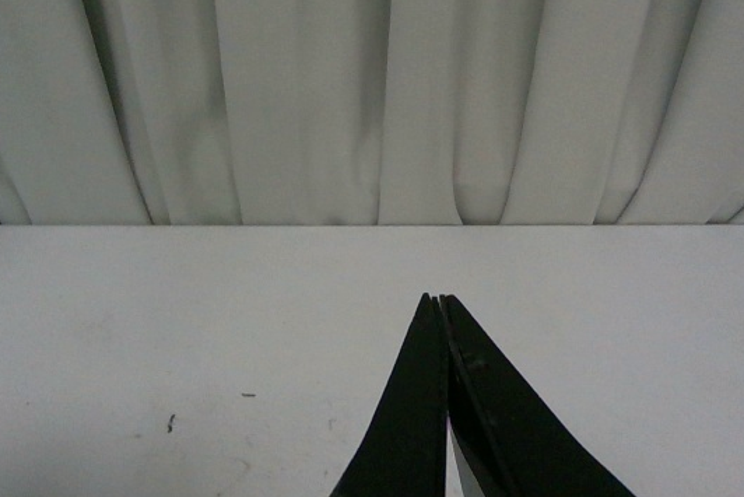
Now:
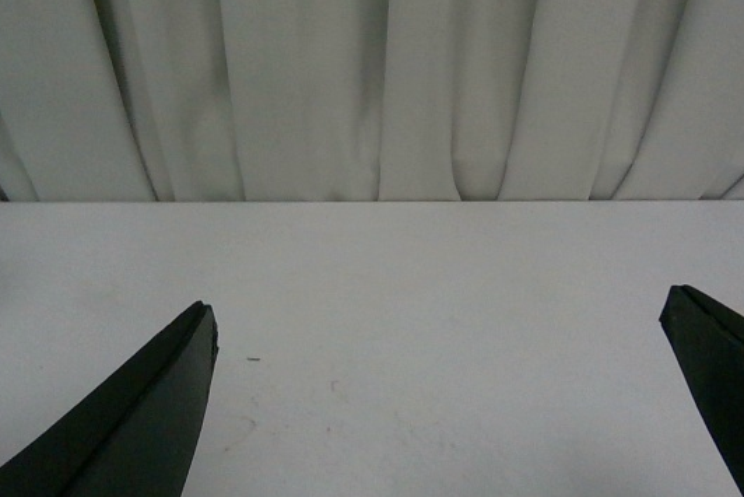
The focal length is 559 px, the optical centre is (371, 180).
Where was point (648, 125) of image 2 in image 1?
[653, 149]
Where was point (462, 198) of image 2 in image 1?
[463, 222]
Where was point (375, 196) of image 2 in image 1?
[375, 220]
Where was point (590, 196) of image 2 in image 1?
[595, 221]
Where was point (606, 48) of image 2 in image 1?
[611, 72]
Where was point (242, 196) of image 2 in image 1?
[239, 220]
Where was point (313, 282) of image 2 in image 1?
[311, 311]
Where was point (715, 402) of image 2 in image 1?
on the gripper
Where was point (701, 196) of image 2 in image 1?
[708, 221]
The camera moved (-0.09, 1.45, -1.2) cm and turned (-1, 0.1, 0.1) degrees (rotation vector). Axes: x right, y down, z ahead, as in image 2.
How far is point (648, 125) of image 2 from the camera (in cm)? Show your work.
Same point in image 1: (653, 149)
Lens distortion: small
With the camera's turn undone = (653, 149) rotated by (1, -0.1, -0.1) degrees = (652, 139)
Parallax in y = 139 − 125 = 14 px
Pixels from centre = 139 − 180 = -41 px
Depth = (focal length × move down − pixels from centre × move ahead) ÷ parallax = (559 × 1.45 − (-41) × (-1.2)) ÷ 14 = (810.55 − 49.2) ÷ 14 = 761.35 ÷ 14 = 54.4 cm
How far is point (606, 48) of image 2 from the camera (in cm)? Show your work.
Same point in image 1: (611, 72)
Lens distortion: small
With the camera's turn undone = (611, 72) rotated by (1, -0.1, -0.1) degrees = (610, 62)
Parallax in y = 62 − 48 = 14 px
Pixels from centre = 62 − 180 = -118 px
Depth = (focal length × move down − pixels from centre × move ahead) ÷ parallax = (559 × 1.45 − (-118) × (-1.2)) ÷ 14 = (810.55 − 141.6) ÷ 14 = 668.95 ÷ 14 = 47.8 cm
